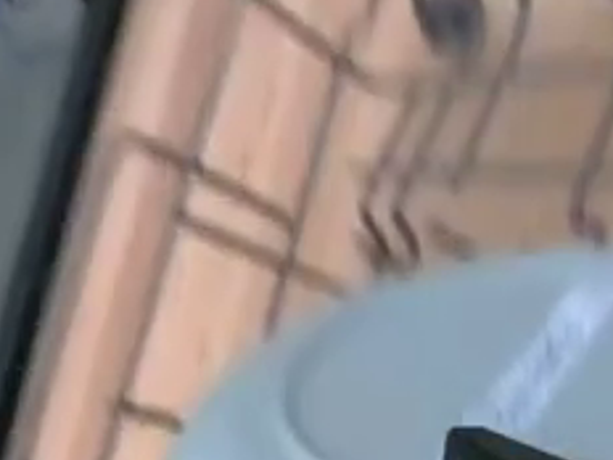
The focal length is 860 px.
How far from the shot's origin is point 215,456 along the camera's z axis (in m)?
0.196

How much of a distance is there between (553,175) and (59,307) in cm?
27.3

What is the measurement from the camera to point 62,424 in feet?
1.460

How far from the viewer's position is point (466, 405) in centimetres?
19.7

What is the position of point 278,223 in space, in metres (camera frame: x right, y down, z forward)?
(-0.014, -0.003, 0.415)

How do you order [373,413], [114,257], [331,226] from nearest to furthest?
[373,413]
[331,226]
[114,257]

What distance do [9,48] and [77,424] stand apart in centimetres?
198.3

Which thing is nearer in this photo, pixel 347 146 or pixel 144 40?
pixel 347 146

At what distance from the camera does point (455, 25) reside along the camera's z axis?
40.0 centimetres

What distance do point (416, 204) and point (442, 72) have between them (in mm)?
60

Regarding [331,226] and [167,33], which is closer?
[331,226]

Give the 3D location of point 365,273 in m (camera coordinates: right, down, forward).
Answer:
(0.024, 0.019, 0.378)

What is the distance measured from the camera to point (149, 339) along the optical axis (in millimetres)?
433

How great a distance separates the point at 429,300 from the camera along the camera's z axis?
0.229 metres

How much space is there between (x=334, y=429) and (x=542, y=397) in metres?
0.045

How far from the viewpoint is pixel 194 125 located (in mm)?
468

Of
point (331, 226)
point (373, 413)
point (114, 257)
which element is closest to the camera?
point (373, 413)

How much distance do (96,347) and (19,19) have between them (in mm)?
1994

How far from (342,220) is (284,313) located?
0.159 ft

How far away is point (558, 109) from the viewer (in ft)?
1.180

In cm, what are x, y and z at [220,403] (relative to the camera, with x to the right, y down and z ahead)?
(-2.1, 4.3, 21.3)

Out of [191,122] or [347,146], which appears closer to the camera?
[347,146]

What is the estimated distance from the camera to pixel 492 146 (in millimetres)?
369
